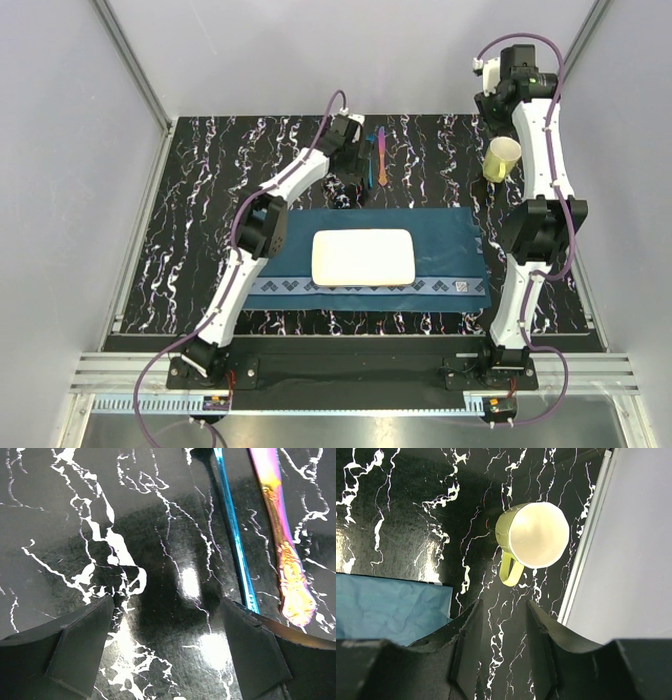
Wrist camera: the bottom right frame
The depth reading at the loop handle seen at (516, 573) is 0.279m.
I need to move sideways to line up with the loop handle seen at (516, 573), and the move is 0.016m right.
